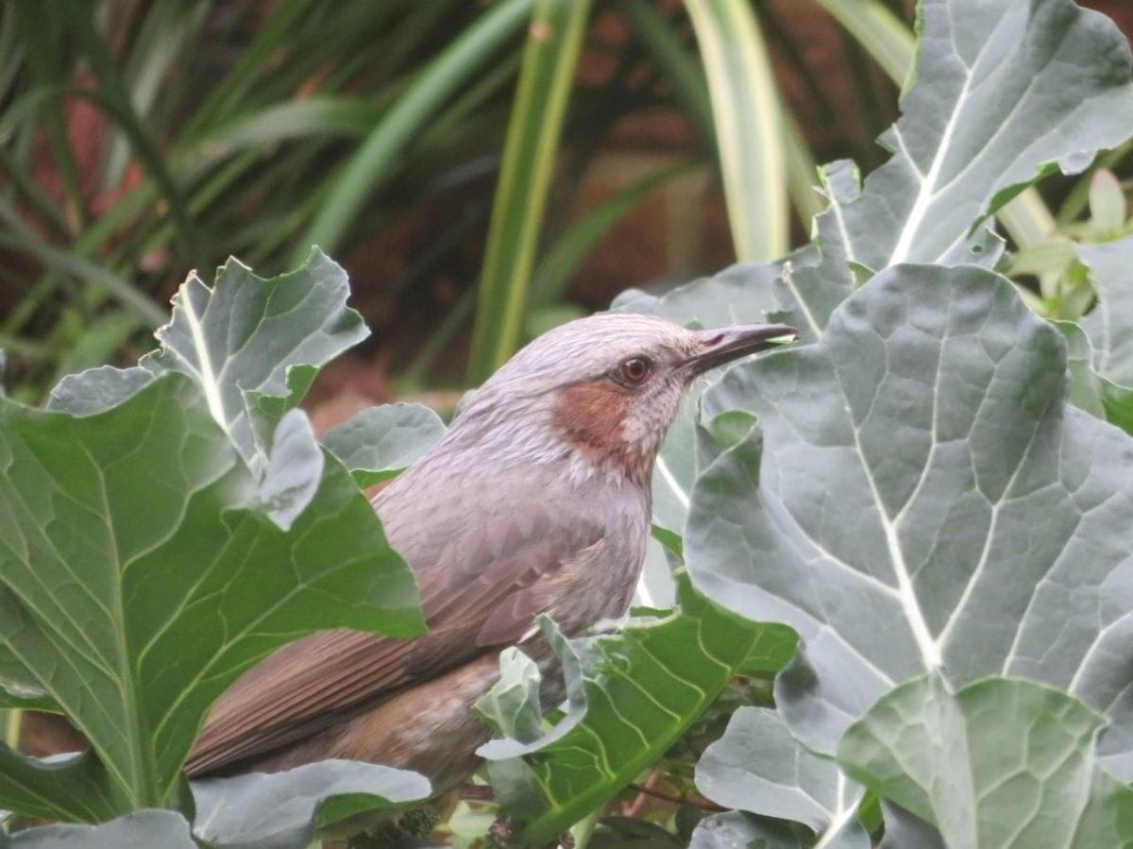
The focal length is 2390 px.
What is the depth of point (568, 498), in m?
0.537
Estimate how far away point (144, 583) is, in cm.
35.3
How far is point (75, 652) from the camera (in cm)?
36.1
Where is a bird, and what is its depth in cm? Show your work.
Location: (489, 553)
Endpoints: (209, 775), (730, 327)
Span in the image = √((730 − 209)² + (775 − 327)²) = 687 px
Real span ≈ 14.9 cm
Distance = focal length × real span ÷ span in the image = 2390 × 14.9 ÷ 687 = 51.8 cm
